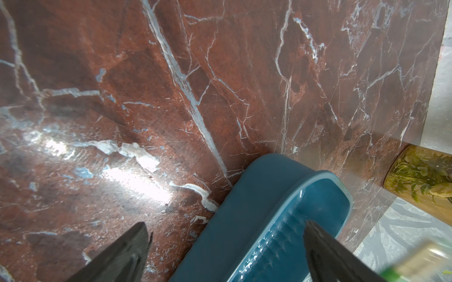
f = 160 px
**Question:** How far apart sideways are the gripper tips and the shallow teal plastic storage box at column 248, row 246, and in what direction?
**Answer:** 1.9 centimetres right.

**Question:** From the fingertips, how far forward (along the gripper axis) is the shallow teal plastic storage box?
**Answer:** 1.6 centimetres.

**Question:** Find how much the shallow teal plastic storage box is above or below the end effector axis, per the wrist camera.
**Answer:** 4.1 centimetres down.

